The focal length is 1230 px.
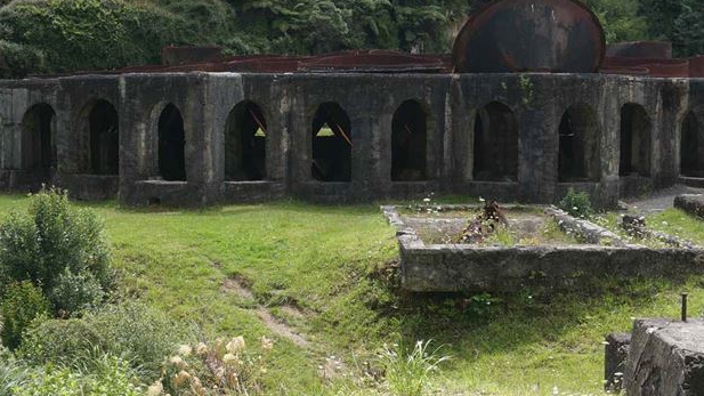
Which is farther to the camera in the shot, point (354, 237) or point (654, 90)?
point (654, 90)

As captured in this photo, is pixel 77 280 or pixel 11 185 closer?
pixel 77 280

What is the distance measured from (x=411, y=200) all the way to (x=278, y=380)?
10273mm

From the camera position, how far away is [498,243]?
17744 mm

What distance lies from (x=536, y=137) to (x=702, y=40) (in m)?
34.6

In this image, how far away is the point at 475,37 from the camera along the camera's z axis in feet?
89.9

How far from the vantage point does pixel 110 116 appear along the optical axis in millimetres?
28461

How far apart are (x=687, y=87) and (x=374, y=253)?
1359 cm

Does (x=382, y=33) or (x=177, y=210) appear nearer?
(x=177, y=210)

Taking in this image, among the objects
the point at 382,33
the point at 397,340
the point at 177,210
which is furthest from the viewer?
the point at 382,33

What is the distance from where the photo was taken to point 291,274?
19147 millimetres

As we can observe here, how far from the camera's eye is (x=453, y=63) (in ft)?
90.1

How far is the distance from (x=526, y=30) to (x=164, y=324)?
46.2 ft

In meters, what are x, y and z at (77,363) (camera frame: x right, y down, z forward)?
(-3.15, 1.90, 14.06)

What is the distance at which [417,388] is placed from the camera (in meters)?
9.87

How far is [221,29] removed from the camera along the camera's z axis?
5342 cm

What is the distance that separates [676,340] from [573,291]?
28.8ft

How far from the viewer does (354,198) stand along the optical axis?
25304mm

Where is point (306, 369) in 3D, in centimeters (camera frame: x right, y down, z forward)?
(-60, 226, 1623)

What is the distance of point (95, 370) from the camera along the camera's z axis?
13686 millimetres

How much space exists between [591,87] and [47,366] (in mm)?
15739

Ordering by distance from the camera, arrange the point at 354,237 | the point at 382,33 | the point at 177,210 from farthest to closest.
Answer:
the point at 382,33, the point at 177,210, the point at 354,237

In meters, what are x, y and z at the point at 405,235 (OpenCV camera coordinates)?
(0.78, 0.55, 17.96)
